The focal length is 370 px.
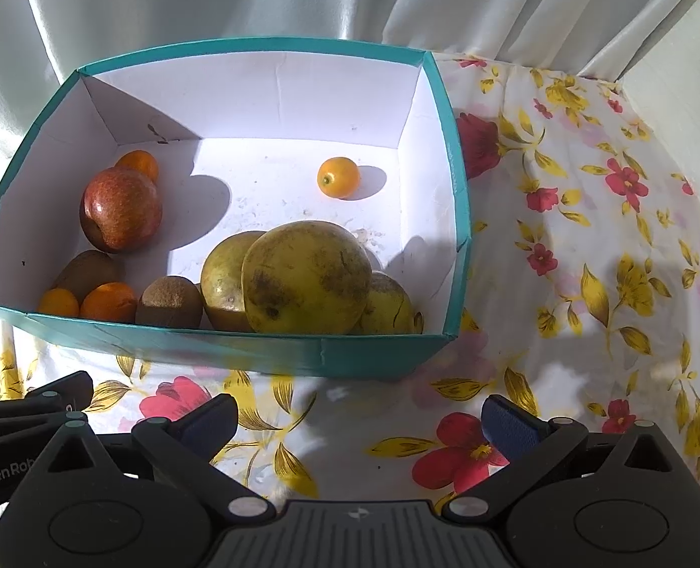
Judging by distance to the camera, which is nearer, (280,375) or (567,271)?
(280,375)

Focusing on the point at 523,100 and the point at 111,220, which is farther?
the point at 523,100

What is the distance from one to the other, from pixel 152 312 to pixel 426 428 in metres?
0.185

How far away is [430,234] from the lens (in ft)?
0.721

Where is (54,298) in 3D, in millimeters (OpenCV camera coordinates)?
(-196, 6, 191)

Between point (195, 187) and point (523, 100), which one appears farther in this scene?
point (523, 100)

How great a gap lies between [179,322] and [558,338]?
269 mm

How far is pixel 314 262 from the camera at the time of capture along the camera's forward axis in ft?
0.496

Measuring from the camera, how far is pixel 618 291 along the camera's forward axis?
0.932ft

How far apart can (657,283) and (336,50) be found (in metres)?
0.373

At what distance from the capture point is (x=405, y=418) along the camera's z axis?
233 millimetres

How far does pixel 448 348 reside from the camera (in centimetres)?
25.3

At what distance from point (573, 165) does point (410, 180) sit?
20.5 cm

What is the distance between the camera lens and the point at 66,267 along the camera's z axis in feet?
0.735

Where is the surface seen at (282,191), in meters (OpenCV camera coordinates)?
(-0.054, -0.075, 0.292)

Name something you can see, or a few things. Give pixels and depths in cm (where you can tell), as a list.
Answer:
- teal box [203,344]
- red apple [121,208]: 21.8 cm
- floral cloth [604,271]: 29.0 cm
- small orange fruit [338,177]: 27.2 cm
- white ledge [695,96]

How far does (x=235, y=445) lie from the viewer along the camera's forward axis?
0.219m

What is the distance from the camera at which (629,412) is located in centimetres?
24.2
